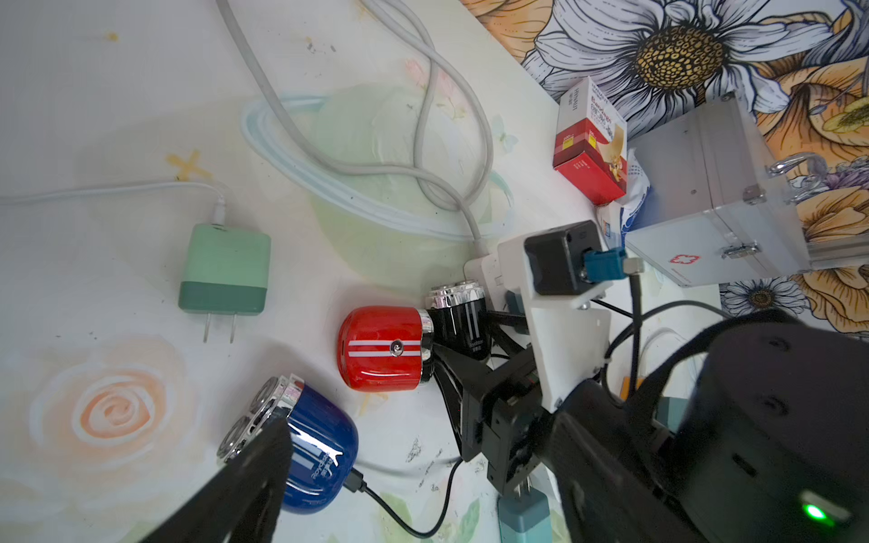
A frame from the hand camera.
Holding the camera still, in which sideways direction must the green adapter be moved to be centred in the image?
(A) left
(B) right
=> (B)
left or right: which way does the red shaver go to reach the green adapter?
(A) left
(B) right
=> (A)
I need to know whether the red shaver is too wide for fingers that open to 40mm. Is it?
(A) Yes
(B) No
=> (A)
